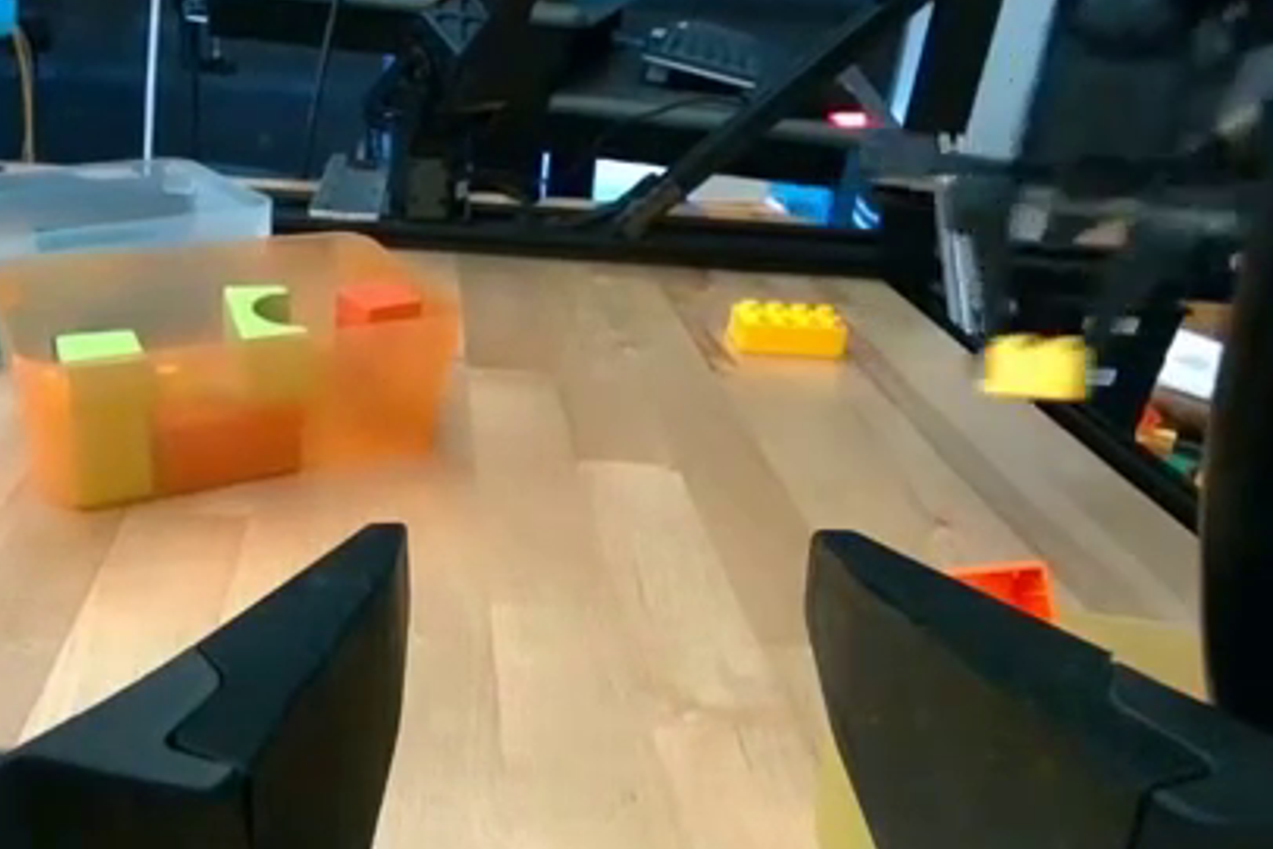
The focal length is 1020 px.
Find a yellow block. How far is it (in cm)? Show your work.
Location: (772, 327)
Opposite edges: (729, 324), (845, 333)
Span in the image = sqrt((845 - 729)^2 + (333 - 324)^2) = 116 px
True span: about 7.0 cm
Distance from the camera = focal length * true span / span in the image = 1020 * 7.0 / 116 = 61.6 cm
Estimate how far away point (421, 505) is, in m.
0.42
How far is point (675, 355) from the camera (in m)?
0.60
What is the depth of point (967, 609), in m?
0.08
